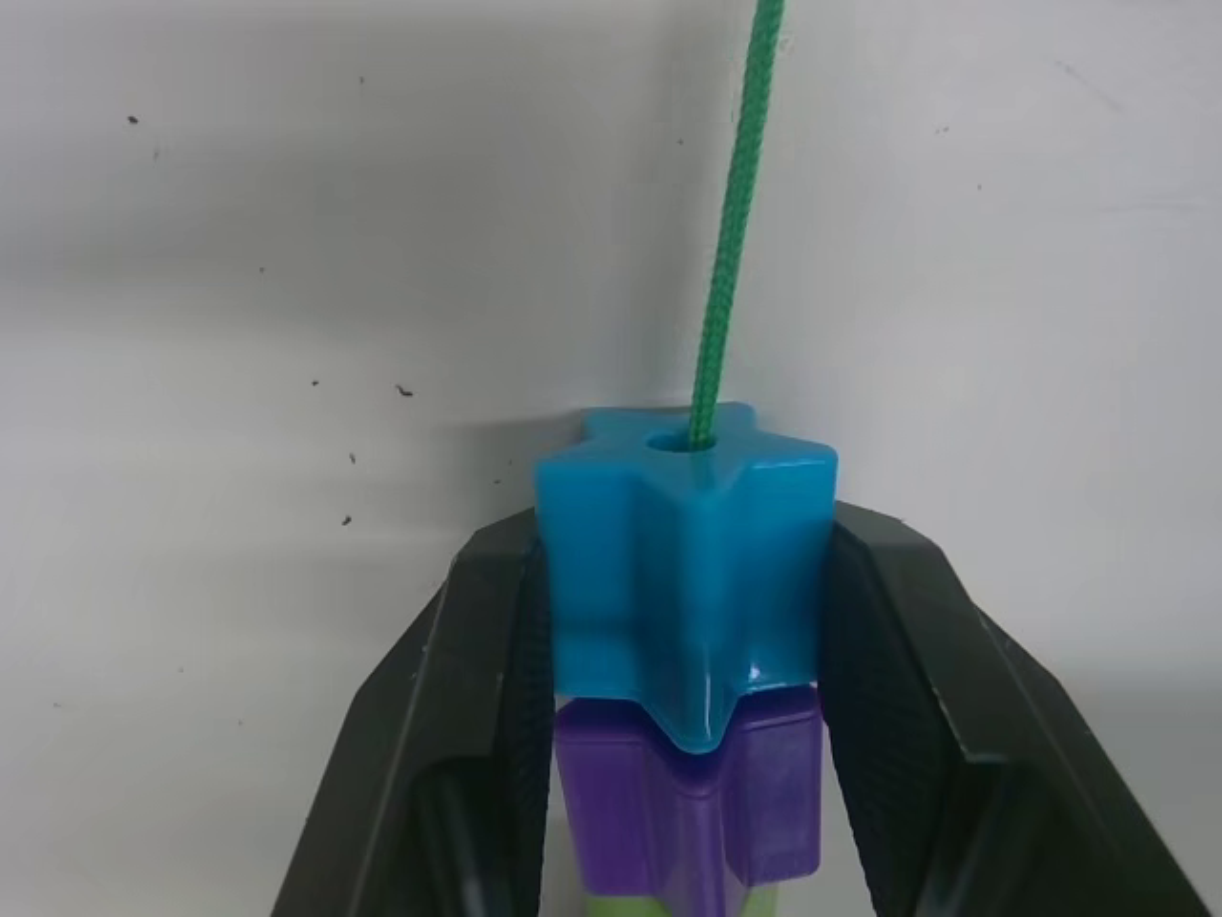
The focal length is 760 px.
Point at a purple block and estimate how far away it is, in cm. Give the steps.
Pixel: (692, 801)
Opposite edges: (568, 814), (819, 798)
Size in the image = sqrt((819 - 568)^2 + (814 - 798)^2) = 252 px
Real size: about 3.2 cm
Depth = focal length * real size / size in the image = 760 * 3.2 / 252 = 9.7 cm
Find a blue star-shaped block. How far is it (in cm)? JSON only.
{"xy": [684, 558], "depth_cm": 7.6}
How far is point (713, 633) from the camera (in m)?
0.079
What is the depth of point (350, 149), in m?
0.089
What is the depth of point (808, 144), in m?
0.088
